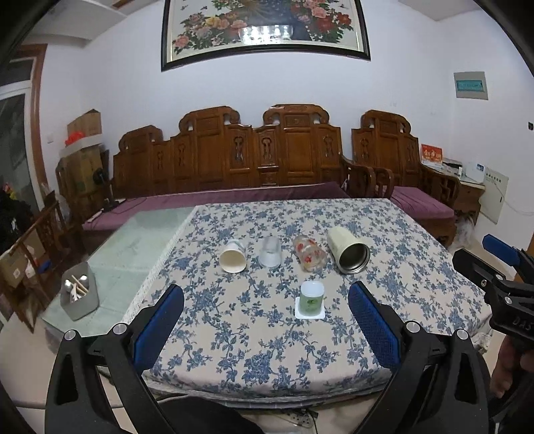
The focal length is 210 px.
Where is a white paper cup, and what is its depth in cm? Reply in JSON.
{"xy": [233, 256], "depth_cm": 51.7}
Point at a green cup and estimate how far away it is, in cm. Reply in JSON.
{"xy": [311, 298], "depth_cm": 36.6}
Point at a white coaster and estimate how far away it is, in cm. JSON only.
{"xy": [303, 316], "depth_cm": 39.3}
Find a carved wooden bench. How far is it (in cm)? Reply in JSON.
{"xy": [254, 157], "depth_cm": 153.4}
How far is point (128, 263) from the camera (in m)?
0.576
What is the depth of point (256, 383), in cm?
26.7
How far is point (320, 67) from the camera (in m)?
1.260
